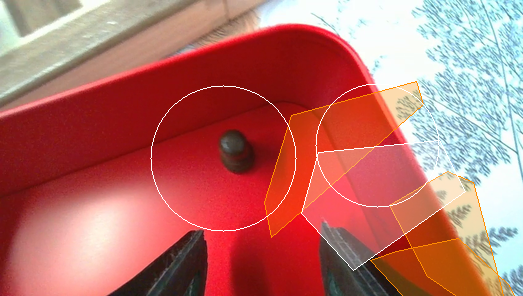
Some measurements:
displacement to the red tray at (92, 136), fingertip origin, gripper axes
left by 6.5 centimetres, up by 3.5 centimetres, forward by 1.6 centimetres

